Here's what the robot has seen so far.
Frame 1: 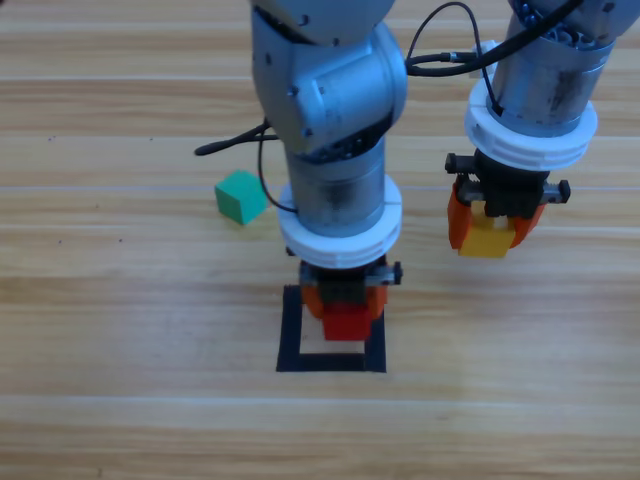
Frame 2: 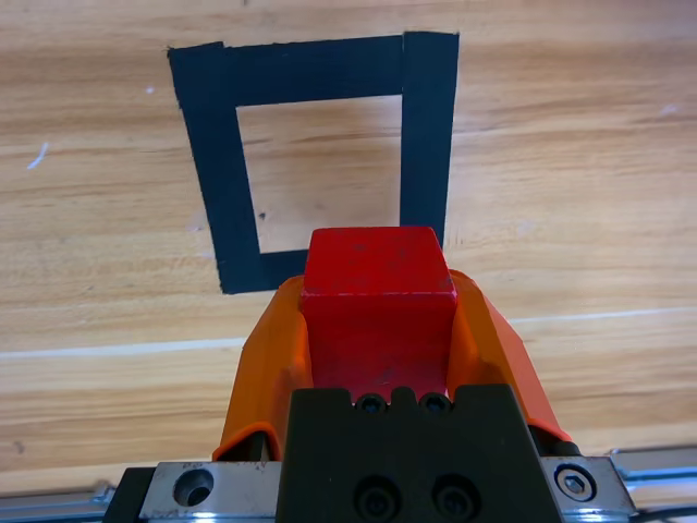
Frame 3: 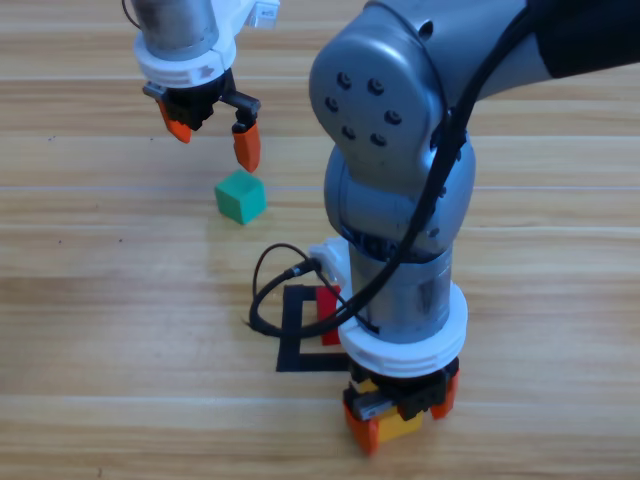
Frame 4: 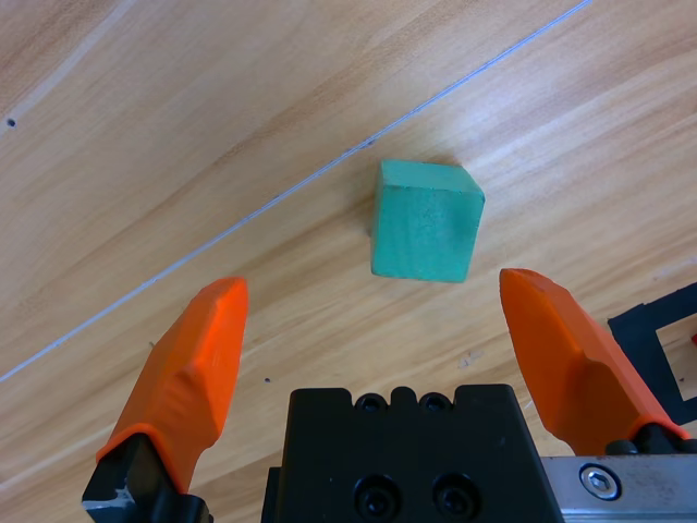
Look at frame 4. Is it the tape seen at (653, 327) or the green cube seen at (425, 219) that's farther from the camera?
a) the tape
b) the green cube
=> a
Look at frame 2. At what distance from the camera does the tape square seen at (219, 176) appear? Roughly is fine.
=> 7 inches
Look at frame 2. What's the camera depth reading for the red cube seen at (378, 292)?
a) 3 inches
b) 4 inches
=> b
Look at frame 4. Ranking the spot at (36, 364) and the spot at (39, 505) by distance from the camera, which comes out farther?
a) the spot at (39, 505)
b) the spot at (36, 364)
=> a
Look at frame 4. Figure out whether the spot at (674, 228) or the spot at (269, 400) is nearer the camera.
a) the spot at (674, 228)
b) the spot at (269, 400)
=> a
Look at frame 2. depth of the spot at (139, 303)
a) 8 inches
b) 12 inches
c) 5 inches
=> a
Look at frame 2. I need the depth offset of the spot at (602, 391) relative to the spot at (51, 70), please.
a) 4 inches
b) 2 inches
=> a
